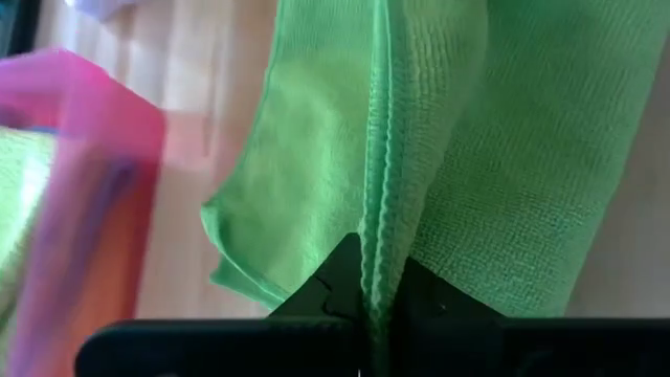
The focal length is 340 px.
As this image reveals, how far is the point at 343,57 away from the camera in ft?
0.59

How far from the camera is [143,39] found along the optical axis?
0.27 metres

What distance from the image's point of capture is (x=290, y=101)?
18.9 centimetres

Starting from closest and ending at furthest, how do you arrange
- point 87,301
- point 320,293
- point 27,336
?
point 320,293
point 27,336
point 87,301

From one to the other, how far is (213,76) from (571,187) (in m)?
0.21

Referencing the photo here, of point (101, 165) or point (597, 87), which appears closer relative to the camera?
point (597, 87)

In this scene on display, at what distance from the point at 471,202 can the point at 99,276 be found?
0.22 metres

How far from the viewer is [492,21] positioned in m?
0.14

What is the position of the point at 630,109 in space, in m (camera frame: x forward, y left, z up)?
(0.129, -0.113, 0.032)

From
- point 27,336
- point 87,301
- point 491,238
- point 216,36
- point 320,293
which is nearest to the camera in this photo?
point 320,293

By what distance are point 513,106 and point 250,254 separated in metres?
0.15

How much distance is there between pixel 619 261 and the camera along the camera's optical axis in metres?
0.13

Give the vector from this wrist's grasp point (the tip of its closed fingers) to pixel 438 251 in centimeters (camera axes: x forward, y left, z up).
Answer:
(1.7, -2.7, -0.3)

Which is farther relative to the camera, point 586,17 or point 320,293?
point 586,17

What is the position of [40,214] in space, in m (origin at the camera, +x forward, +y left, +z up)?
(0.185, 0.164, -0.012)

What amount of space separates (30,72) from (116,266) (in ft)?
0.46

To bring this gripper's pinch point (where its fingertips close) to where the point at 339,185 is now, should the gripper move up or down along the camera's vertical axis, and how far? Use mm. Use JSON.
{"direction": "up", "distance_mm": 22}

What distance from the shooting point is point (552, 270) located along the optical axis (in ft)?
0.41

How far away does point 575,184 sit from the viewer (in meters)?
0.13

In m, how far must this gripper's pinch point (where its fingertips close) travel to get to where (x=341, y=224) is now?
0.05

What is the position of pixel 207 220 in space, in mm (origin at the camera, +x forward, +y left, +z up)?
(197, 76, -17)

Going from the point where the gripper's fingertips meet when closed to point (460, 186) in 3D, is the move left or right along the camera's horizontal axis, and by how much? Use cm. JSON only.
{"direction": "right", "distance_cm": 3.7}

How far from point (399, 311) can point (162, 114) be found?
9.27 inches

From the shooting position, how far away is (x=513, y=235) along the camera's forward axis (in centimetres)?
12.6

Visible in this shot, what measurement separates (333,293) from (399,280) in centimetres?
1.6

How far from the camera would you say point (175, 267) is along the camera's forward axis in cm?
21.2
